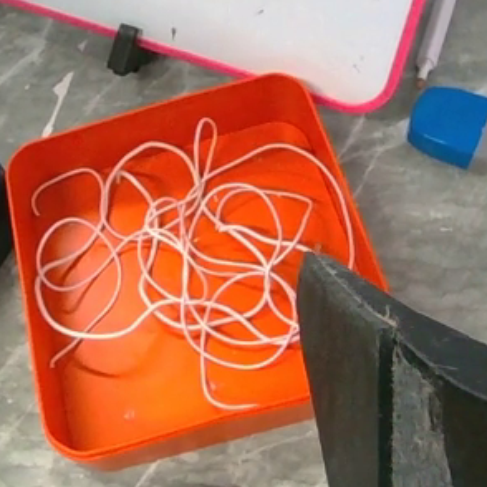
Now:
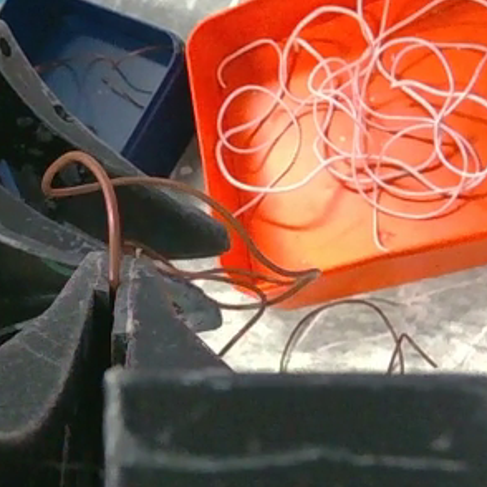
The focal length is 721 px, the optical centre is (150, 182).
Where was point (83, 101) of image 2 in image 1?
out of view
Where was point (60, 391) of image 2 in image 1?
on the gripper
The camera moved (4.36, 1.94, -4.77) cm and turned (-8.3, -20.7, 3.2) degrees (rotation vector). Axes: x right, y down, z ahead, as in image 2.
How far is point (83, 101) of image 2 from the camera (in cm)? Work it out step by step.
Same point in image 1: out of view, so can't triangulate
Estimated depth ≈ 57.3 cm
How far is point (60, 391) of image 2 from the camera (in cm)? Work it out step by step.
Same point in image 1: it moves with the camera, so can't triangulate
Estimated depth ≈ 7.7 cm
